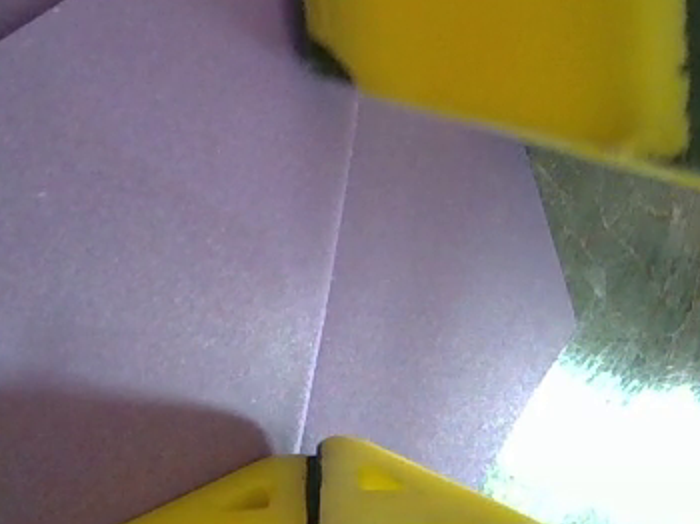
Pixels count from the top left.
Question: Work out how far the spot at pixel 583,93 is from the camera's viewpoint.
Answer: 68 mm

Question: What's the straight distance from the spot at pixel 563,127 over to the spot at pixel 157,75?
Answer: 39 mm

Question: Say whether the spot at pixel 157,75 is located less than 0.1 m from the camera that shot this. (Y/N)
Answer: Y

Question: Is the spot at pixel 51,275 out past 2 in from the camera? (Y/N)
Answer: Y

